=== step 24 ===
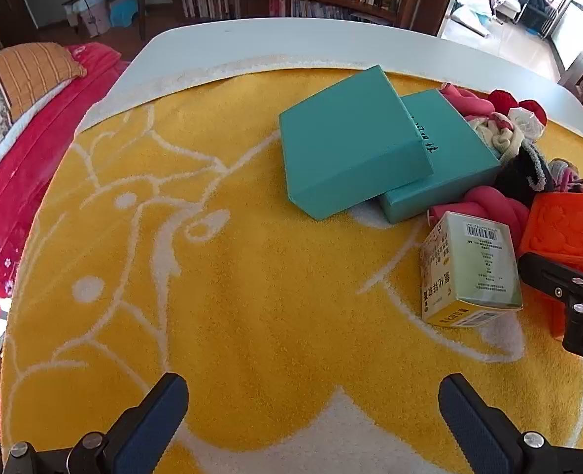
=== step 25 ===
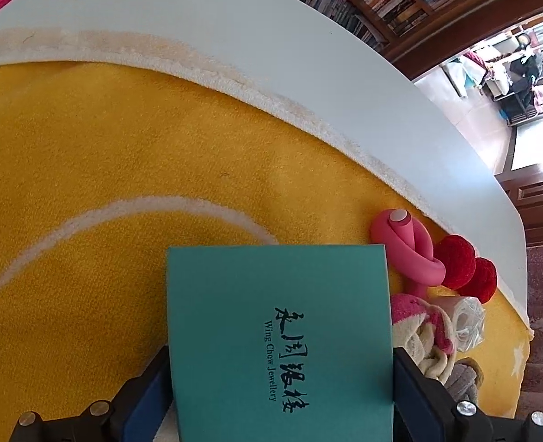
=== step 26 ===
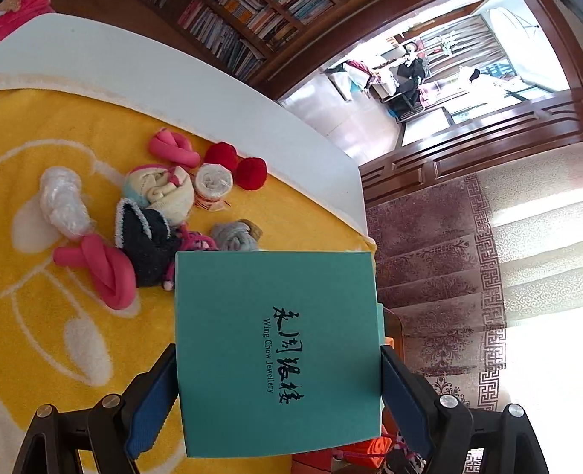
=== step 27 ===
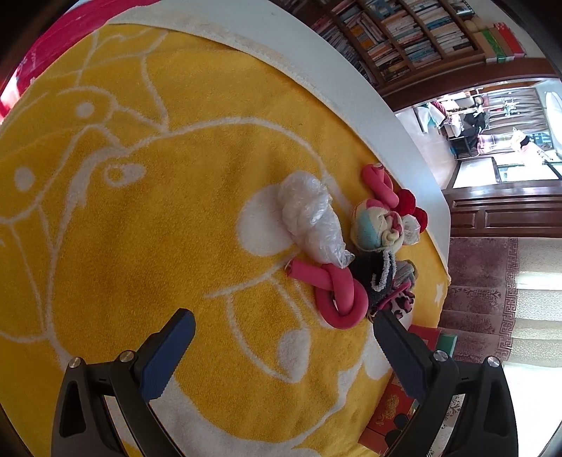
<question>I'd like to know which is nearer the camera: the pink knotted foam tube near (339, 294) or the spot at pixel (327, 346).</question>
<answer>The pink knotted foam tube near (339, 294) is nearer.</answer>
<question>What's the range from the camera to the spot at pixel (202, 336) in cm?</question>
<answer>Roughly 13.7 cm.</answer>
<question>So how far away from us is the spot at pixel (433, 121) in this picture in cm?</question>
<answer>It's roughly 204.5 cm from the lens.</answer>
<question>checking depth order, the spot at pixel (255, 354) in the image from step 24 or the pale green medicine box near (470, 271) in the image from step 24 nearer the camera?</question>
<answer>The pale green medicine box near (470, 271) in the image from step 24, by the look of it.</answer>
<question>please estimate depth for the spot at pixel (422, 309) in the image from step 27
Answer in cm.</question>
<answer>Roughly 33.7 cm from the viewpoint.</answer>
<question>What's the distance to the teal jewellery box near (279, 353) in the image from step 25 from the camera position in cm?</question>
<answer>8.9 cm from the camera.</answer>
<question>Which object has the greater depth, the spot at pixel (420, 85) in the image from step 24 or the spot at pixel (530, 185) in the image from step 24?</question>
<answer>The spot at pixel (420, 85) in the image from step 24 is the more distant one.</answer>
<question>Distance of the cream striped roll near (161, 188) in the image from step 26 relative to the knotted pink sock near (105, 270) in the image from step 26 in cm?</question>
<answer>About 8.0 cm, straight-line.</answer>
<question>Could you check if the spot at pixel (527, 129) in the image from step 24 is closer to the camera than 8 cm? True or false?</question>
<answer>false</answer>
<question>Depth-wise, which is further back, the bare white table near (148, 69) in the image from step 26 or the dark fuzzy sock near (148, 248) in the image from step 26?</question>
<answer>The bare white table is further.</answer>
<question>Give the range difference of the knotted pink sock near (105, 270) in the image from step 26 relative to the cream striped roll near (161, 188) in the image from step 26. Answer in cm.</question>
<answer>Looks like -4.3 cm.</answer>
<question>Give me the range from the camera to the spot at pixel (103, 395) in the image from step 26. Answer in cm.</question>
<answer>It's roughly 13.8 cm from the lens.</answer>
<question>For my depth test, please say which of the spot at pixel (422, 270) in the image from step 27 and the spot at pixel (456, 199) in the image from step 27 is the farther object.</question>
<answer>Farther: the spot at pixel (456, 199) in the image from step 27</answer>
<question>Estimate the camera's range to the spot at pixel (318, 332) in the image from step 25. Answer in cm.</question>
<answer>Roughly 9.3 cm from the viewpoint.</answer>
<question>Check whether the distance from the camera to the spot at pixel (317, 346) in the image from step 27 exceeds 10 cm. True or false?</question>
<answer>true</answer>
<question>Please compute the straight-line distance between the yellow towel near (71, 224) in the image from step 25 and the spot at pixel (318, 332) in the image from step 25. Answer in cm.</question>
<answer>Looks like 11.2 cm.</answer>
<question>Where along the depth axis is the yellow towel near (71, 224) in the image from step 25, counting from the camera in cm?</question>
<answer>Maybe 10.2 cm.</answer>
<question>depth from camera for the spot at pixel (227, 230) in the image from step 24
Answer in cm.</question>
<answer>19.0 cm or so.</answer>
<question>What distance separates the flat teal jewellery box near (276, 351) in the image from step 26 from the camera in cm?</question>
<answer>9.0 cm, roughly.</answer>
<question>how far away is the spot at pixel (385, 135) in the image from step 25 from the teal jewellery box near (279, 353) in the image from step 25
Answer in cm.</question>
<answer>Best guess: 19.6 cm.</answer>
